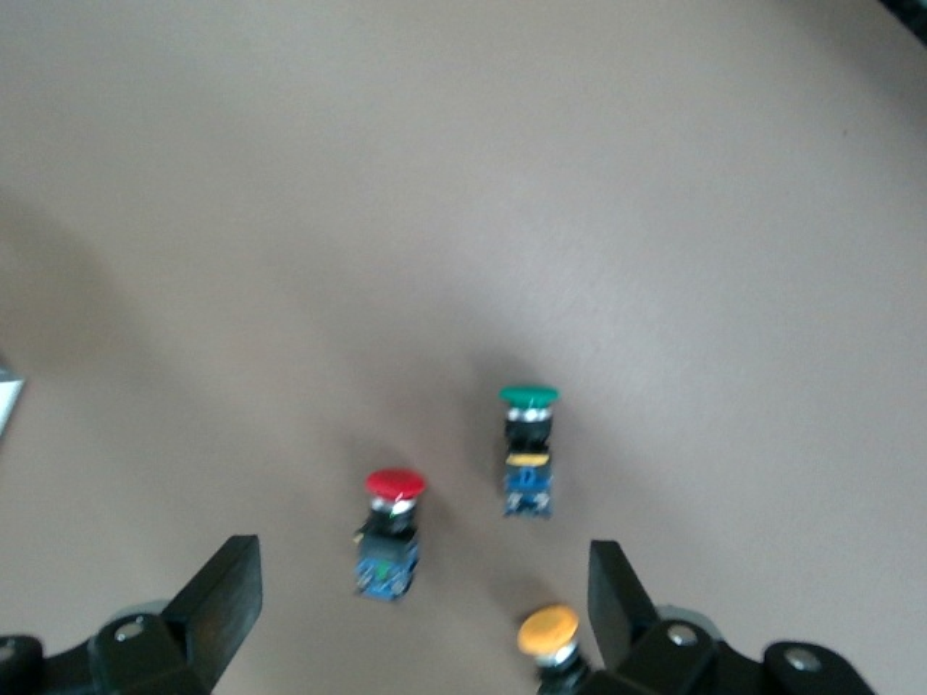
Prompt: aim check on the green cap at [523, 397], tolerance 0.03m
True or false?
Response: False.

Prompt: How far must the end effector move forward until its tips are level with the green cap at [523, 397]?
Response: Approx. 18.2cm.

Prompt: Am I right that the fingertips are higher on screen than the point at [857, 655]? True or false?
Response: True.

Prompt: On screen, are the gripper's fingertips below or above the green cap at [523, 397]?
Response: Below.

